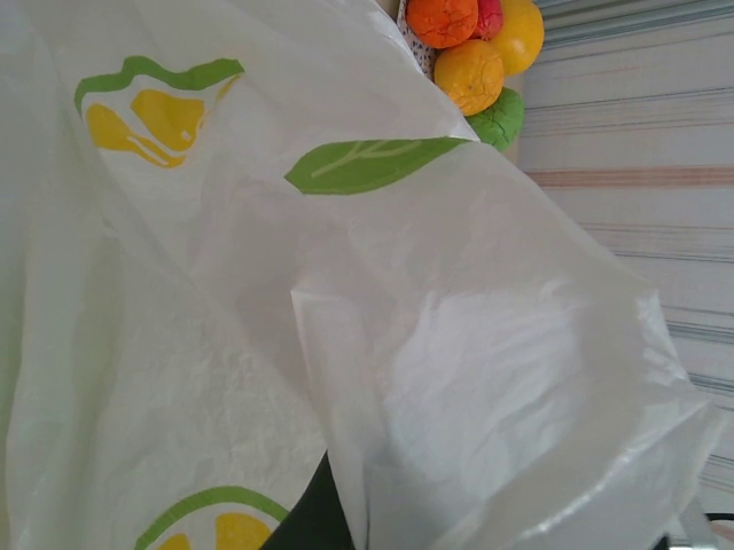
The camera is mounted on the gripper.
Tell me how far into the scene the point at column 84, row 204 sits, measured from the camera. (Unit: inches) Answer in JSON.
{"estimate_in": 7.8}
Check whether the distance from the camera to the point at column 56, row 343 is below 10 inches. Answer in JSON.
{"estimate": true}
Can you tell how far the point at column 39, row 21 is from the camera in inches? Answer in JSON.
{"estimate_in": 7.0}
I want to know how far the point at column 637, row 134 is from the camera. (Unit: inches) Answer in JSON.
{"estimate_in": 26.3}
